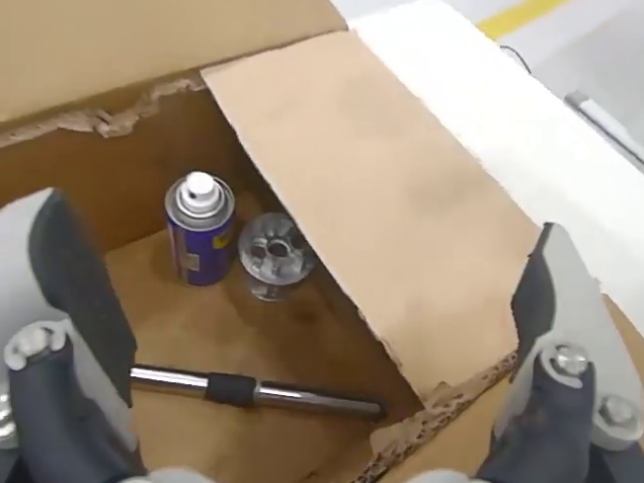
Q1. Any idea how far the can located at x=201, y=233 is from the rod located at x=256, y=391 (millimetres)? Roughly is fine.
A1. 115 mm

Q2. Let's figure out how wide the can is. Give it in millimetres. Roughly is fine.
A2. 42 mm

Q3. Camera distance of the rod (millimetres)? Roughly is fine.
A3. 318 mm

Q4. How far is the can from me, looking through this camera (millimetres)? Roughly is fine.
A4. 298 mm

